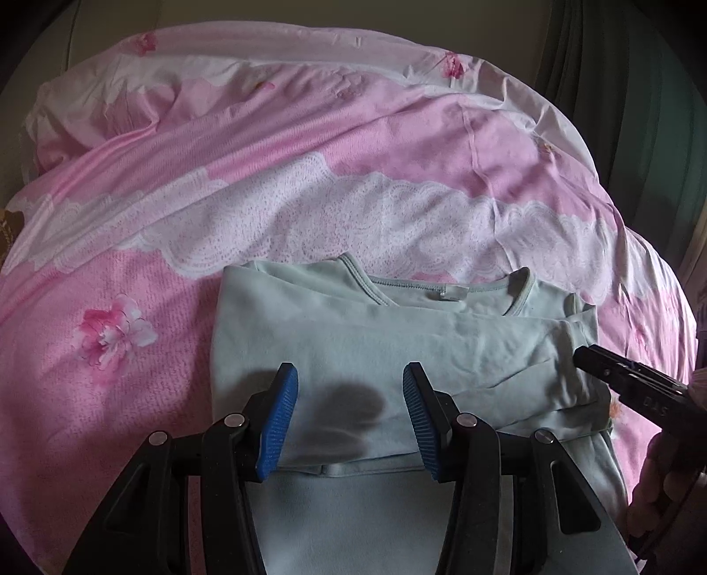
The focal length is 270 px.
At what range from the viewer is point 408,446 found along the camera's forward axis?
0.12 m

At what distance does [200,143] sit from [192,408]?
0.31 m

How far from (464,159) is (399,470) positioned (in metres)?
0.36

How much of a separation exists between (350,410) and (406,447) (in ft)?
0.11

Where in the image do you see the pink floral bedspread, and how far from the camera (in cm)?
(309, 146), 25.6 cm

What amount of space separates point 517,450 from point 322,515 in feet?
0.27

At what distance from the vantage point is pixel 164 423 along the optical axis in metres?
0.11

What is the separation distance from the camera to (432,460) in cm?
7.0

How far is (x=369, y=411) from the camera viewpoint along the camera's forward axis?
4.84 inches

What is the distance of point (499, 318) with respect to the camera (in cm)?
19.2

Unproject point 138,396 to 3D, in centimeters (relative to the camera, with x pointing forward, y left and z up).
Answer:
(11.0, 11.7, -5.3)

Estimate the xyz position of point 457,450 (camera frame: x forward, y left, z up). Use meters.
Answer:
(0.067, -0.032, -0.044)

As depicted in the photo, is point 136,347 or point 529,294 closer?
point 136,347

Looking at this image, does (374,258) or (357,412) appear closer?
(357,412)

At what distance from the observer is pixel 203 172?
213mm

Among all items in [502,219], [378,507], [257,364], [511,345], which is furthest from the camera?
[502,219]

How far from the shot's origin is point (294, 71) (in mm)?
297

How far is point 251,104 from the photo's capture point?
290mm
